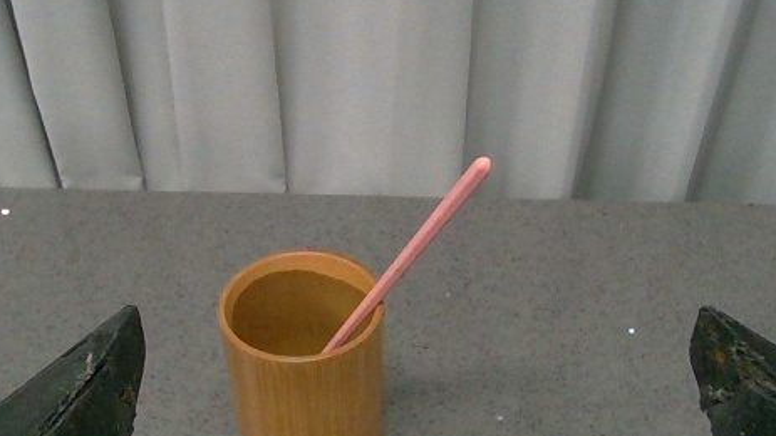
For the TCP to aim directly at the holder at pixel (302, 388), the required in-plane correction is 0.029 m left and 0.164 m down.
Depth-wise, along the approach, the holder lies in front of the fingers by 0.136 m.
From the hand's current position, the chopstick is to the right.
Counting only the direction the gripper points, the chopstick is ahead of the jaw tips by 0.167 m.
